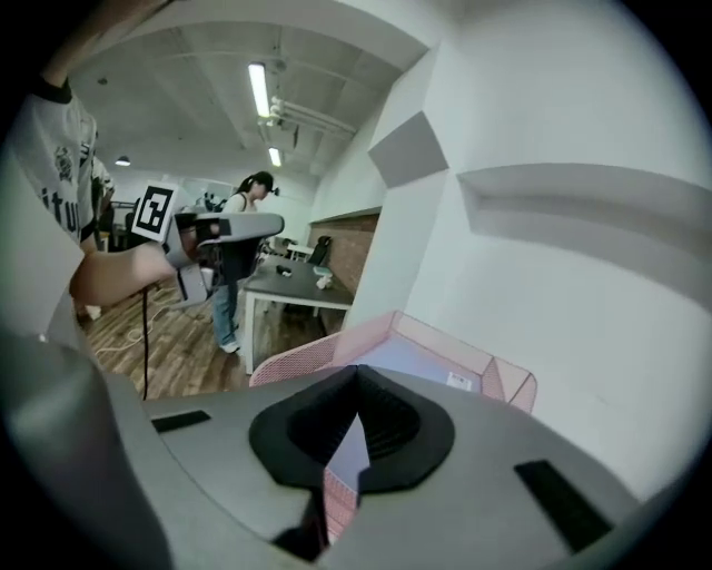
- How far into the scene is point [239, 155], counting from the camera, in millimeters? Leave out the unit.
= 3736
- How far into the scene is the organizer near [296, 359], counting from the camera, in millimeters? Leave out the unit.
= 168
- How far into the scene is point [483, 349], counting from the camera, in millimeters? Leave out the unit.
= 442
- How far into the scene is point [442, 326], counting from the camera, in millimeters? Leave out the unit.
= 602
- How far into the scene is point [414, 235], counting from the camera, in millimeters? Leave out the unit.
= 564
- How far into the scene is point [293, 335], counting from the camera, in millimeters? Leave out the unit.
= 1876
